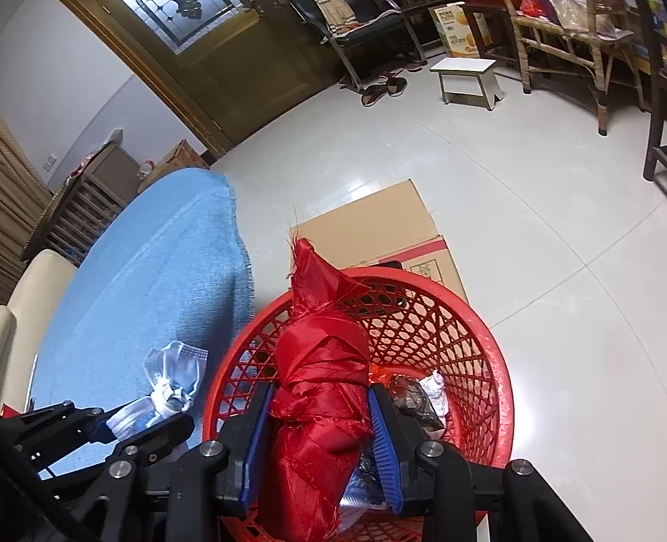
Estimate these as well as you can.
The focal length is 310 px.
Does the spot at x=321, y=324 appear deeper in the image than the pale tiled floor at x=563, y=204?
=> no
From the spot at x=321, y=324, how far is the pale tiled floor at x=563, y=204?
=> 100.6cm
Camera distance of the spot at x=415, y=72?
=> 177.4cm
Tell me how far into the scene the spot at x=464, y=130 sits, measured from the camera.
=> 118.0cm
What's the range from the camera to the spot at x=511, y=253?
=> 78.0cm
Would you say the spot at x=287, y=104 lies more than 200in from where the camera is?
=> no
